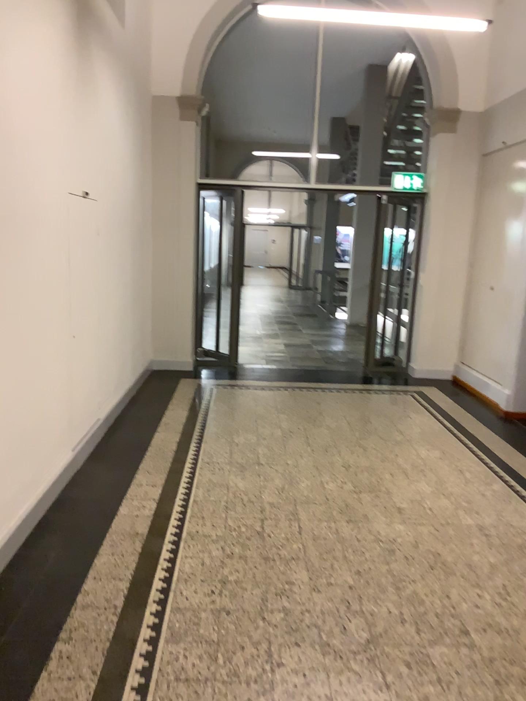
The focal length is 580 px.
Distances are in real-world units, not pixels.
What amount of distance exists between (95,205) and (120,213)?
856 millimetres

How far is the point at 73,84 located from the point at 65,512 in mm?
2398

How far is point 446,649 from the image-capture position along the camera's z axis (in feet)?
7.33

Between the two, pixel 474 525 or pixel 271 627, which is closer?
pixel 271 627

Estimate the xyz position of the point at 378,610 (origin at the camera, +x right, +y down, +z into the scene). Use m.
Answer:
(0.49, 1.13, 2.46)

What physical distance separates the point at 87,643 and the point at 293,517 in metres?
1.37

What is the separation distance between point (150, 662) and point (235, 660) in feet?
1.01

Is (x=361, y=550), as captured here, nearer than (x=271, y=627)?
No

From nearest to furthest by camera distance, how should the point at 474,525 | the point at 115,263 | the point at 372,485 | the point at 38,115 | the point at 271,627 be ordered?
the point at 271,627 → the point at 38,115 → the point at 474,525 → the point at 372,485 → the point at 115,263

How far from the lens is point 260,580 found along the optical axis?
264cm

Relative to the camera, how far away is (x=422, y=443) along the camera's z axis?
456cm

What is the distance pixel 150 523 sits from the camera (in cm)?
311

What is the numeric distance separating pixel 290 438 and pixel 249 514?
1.33 metres

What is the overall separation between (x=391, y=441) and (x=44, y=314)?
9.29 ft

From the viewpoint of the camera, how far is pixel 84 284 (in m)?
3.75

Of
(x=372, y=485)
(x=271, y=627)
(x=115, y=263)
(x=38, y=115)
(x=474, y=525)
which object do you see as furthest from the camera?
(x=115, y=263)

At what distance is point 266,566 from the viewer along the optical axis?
108 inches

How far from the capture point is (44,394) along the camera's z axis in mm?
3039

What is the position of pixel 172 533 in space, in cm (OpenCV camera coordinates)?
(-46, 99, 302)

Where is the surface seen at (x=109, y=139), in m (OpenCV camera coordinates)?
(-1.12, -1.49, 4.26)

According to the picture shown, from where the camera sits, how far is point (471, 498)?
3607mm

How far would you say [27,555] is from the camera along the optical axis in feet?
8.89
